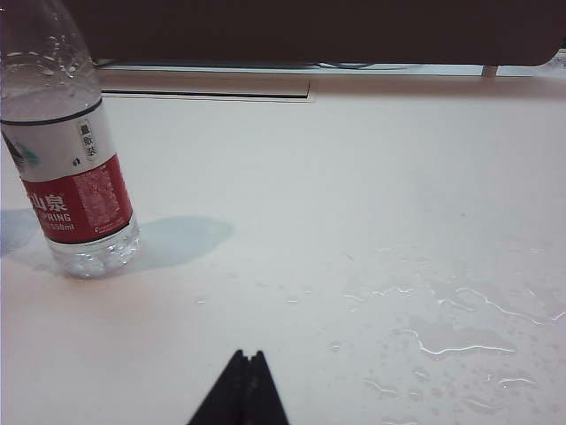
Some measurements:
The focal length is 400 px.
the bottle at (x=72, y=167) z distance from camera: 10.3 inches
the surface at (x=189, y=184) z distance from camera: 17.0 inches
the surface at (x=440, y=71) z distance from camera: 30.1 inches
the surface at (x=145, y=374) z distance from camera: 9.7 inches
